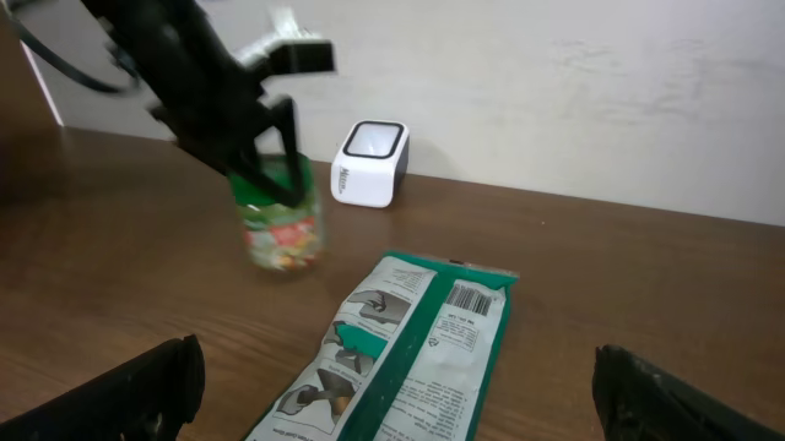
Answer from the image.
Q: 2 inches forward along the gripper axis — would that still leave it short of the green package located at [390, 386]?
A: Yes.
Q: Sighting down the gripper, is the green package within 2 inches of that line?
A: No.
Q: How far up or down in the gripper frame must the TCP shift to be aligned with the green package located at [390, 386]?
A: Down by 5.8 inches.
